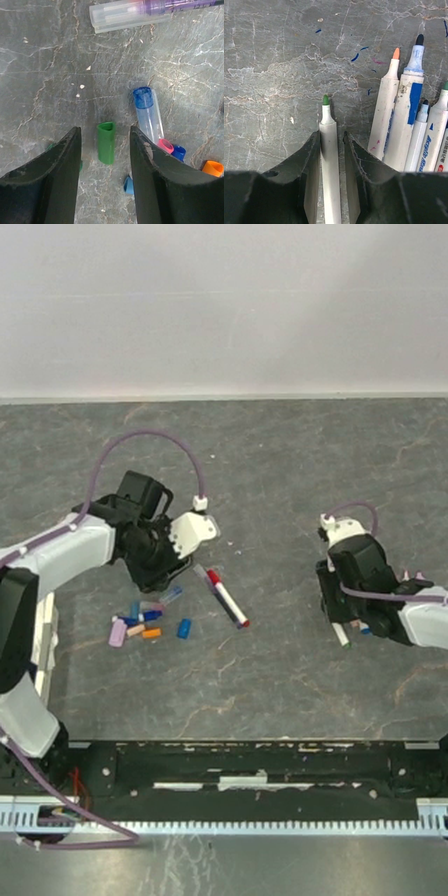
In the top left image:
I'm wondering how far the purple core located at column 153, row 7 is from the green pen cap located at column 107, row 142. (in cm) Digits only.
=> 9
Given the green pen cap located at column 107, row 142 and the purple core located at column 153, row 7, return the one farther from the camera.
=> green pen cap
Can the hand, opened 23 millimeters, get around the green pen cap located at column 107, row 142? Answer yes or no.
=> Yes.
